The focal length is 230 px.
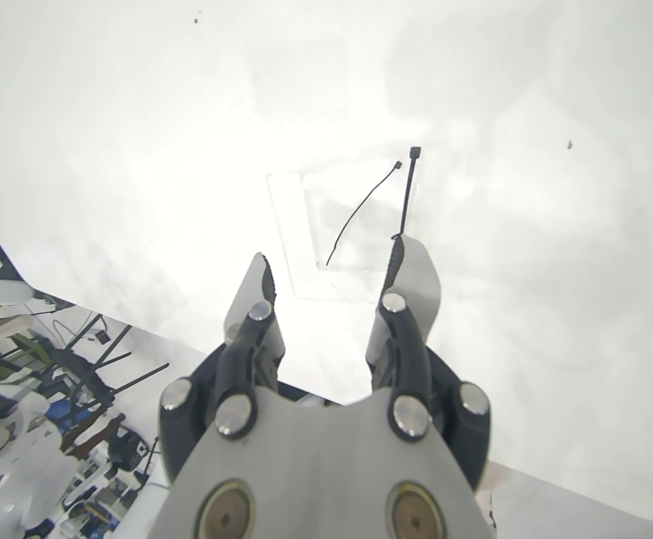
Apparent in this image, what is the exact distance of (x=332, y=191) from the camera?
176 millimetres

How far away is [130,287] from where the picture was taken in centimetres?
33.7

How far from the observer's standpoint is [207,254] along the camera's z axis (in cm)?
25.5

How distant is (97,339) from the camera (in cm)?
218.1

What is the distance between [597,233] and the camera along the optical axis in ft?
0.43

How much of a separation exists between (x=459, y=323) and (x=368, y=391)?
0.14 meters

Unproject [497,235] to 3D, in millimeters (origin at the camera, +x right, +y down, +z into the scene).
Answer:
(102, -11, 149)

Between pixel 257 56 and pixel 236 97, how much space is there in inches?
1.24

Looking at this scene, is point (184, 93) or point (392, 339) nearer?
point (392, 339)

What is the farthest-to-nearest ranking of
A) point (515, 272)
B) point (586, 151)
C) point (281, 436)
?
1. point (515, 272)
2. point (586, 151)
3. point (281, 436)

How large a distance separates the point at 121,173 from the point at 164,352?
2.36 m

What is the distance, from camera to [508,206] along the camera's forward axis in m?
0.14

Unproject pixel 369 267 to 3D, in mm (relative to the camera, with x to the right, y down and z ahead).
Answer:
(22, 12, 191)

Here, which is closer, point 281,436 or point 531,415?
point 281,436

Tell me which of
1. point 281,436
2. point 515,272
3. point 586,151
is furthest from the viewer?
point 515,272

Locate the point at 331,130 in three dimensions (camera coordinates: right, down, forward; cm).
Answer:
(-0.8, -8.4, 15.7)

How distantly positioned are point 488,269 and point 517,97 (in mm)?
102

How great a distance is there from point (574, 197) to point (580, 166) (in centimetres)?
1.7

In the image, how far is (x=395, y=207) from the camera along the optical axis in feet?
0.54

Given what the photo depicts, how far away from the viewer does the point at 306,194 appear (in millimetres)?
183

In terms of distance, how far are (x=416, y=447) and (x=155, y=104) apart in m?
0.28

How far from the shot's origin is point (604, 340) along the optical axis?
152 mm

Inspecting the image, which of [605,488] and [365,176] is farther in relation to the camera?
[605,488]
